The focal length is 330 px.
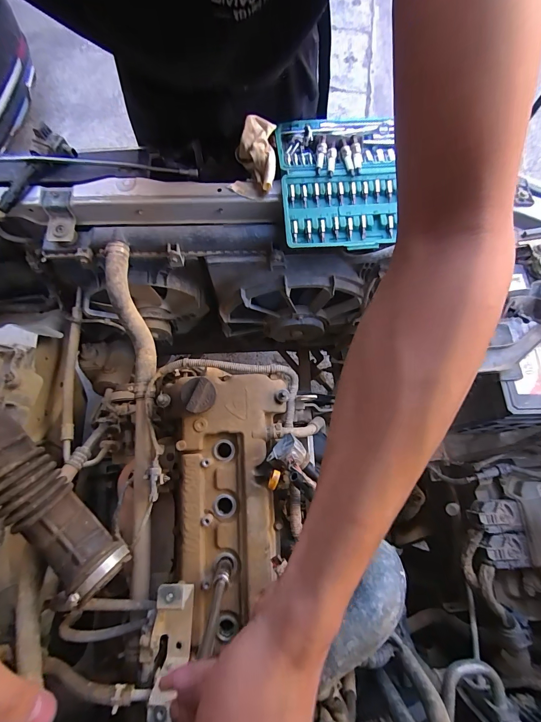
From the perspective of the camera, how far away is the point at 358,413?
0.216m

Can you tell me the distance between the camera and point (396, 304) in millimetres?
217

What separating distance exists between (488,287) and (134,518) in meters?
0.591

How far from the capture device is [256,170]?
0.554 meters

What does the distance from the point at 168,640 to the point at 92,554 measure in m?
0.158

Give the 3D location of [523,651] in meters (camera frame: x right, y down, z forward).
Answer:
(0.365, 0.419, 0.483)

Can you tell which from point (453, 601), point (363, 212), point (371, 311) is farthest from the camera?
point (453, 601)

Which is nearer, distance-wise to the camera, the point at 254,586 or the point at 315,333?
the point at 254,586

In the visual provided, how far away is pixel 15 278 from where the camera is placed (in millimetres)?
801

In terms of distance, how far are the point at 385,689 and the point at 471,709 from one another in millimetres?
122

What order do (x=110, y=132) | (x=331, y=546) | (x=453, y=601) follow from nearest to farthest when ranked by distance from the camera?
(x=331, y=546) < (x=453, y=601) < (x=110, y=132)

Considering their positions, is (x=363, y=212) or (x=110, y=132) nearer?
(x=363, y=212)

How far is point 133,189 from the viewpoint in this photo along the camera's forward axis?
0.566 metres

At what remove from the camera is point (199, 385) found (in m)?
0.505

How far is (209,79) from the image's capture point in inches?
14.81

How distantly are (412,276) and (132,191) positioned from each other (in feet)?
1.740

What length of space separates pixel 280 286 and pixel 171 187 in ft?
0.819

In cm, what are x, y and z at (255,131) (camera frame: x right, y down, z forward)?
(-2.5, -37.6, 54.9)

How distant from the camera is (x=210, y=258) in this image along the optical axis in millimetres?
602

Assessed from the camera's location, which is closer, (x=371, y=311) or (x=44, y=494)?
(x=371, y=311)

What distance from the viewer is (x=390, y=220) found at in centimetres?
55.7

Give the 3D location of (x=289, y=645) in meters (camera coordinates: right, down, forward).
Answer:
(0.010, 0.154, 0.182)

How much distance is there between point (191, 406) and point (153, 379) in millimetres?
128
